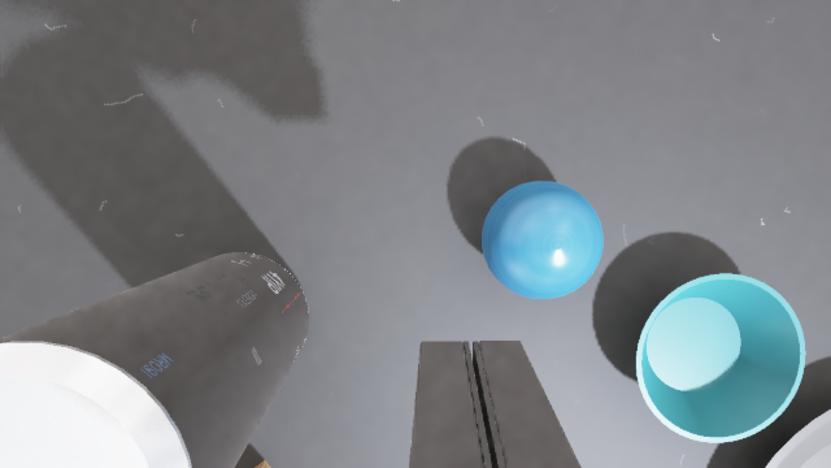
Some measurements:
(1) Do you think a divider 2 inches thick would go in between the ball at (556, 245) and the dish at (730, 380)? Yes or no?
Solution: no
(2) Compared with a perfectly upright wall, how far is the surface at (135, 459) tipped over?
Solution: approximately 90°
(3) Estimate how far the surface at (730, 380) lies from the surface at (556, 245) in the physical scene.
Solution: approximately 4 inches
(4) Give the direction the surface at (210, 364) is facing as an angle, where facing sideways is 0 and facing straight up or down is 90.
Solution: approximately 0°
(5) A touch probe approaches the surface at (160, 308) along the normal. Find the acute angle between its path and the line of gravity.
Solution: approximately 90°
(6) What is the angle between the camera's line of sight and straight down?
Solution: approximately 5°
